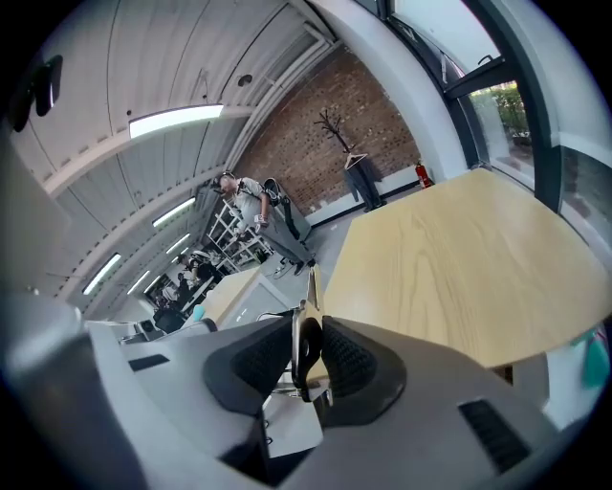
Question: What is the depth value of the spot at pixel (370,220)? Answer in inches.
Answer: 23.8in

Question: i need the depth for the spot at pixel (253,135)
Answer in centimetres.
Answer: 257.7cm

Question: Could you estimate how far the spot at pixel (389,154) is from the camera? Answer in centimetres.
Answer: 192.2cm

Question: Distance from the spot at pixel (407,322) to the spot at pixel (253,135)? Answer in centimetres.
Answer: 366.4cm

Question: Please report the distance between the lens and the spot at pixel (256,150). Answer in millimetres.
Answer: 2859mm

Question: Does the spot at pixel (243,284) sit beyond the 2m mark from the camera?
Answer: no

